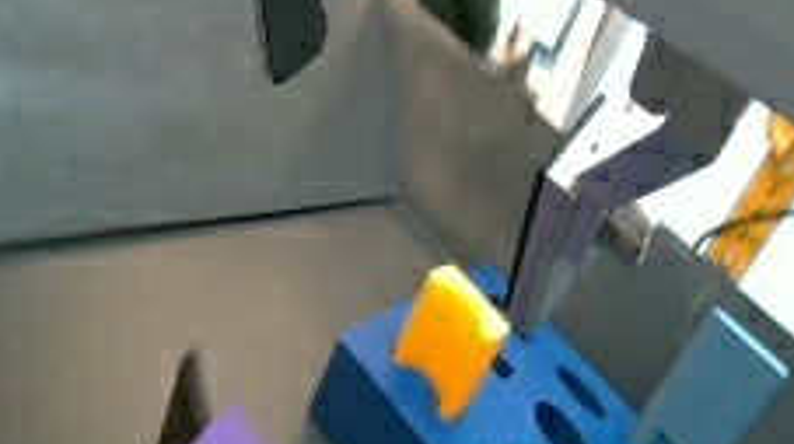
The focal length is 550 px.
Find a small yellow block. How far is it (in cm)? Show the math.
Position in the image: (452, 337)
Opposite edges: (411, 321), (487, 364)
Size in pixels = √((487 − 411)² + (364 − 321)²) = 87 px
True size ≈ 5.0 cm
Depth = focal length × true size / size in pixels = 550 × 5.0 / 87 = 31.6 cm
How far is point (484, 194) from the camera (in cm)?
60.0
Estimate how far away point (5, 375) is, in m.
0.268
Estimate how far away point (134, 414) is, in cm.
28.9
